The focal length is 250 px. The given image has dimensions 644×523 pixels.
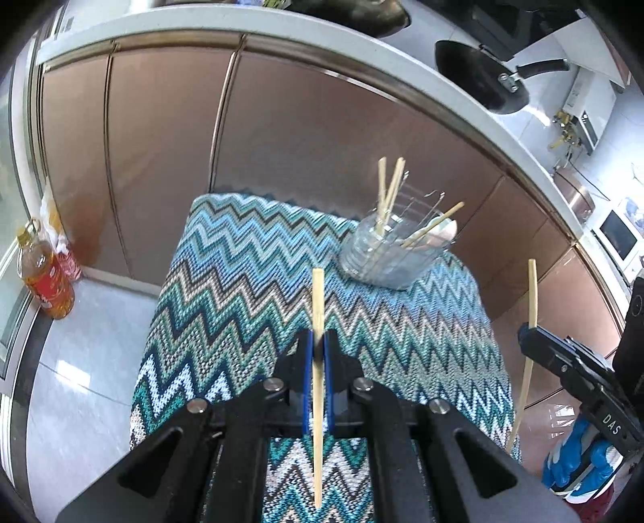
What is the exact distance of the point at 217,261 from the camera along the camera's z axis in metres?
0.31

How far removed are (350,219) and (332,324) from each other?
10.31 inches

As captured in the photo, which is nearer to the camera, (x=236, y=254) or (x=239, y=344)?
(x=239, y=344)

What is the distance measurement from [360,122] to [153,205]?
0.45 m

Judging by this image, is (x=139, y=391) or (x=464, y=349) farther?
(x=464, y=349)

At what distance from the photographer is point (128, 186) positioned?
391 mm

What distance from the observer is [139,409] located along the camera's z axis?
0.539ft

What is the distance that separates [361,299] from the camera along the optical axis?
1.196 ft

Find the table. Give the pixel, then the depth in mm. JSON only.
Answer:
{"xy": [242, 282], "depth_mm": 310}

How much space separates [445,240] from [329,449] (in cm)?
30.3

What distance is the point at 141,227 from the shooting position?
0.48m

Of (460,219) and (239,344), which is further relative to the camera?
(460,219)

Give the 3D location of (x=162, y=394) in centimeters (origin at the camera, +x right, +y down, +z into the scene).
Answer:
(-15.5, 12.3, 18.7)

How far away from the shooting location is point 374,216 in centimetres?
33.6

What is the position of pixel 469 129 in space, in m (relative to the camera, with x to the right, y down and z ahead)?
(0.275, -0.260, 0.336)

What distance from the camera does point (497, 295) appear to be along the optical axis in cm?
76.6

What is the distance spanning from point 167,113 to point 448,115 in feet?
1.58

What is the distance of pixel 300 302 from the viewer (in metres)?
0.32
